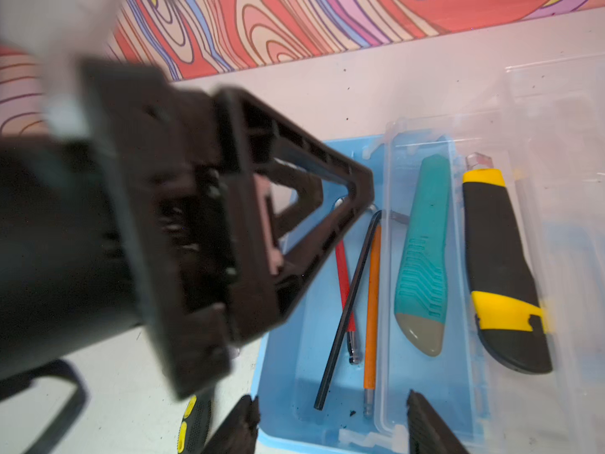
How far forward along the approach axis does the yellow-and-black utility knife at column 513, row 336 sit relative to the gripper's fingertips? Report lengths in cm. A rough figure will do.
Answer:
About 6cm.
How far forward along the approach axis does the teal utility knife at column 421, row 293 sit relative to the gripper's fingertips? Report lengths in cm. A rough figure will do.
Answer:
About 10cm.
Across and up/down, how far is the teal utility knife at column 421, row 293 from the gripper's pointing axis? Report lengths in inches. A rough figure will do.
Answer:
3in to the right, then 1in down.
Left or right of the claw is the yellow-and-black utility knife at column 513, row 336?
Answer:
Right.
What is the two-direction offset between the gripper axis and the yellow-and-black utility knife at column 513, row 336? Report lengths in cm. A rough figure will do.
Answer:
11cm to the right, then 3cm down.
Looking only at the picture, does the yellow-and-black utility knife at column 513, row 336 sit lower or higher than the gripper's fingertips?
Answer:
Higher.
